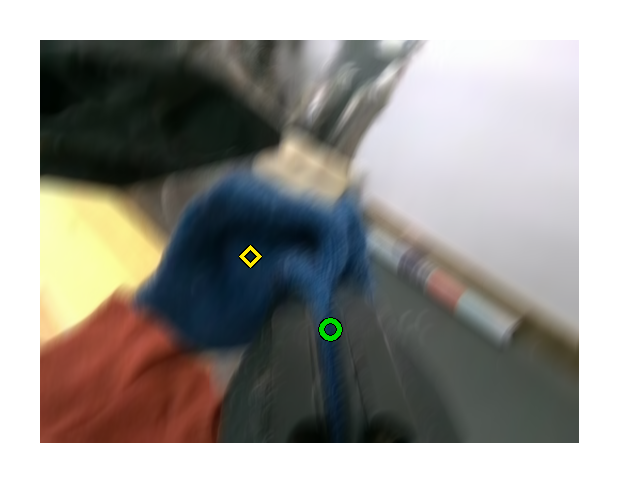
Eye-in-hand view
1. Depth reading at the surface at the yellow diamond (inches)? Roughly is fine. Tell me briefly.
It's 4 inches away.
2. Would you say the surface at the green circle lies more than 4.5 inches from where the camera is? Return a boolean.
False
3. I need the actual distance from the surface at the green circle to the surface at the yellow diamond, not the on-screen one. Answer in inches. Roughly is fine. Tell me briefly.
My estimate is 1 inch.
